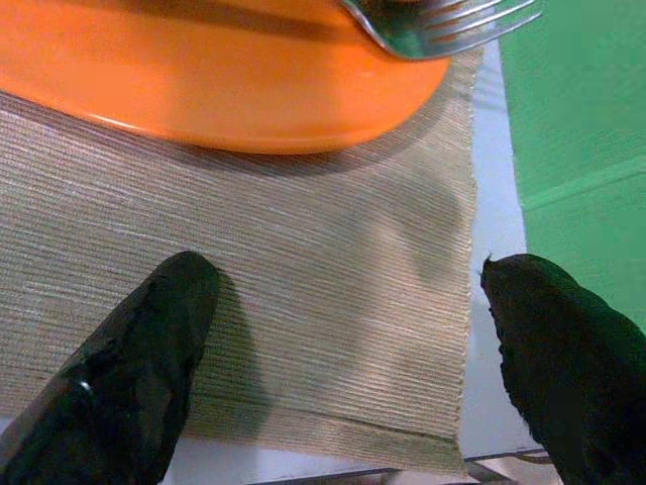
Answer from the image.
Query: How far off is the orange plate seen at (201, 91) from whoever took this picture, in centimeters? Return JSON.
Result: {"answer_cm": 10.1}
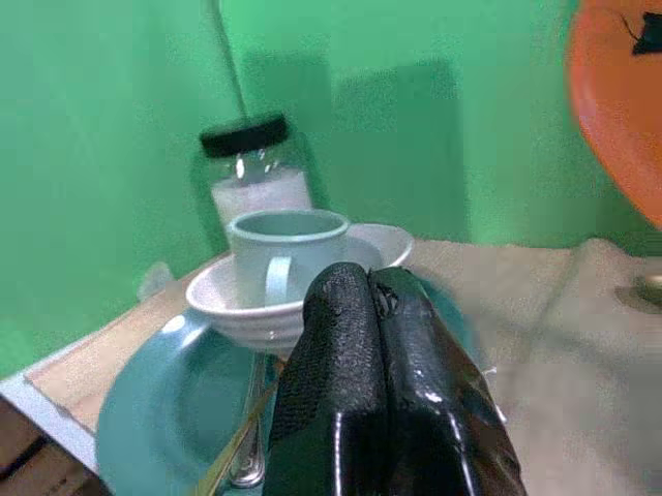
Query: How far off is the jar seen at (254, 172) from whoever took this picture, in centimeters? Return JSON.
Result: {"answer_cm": 40.8}
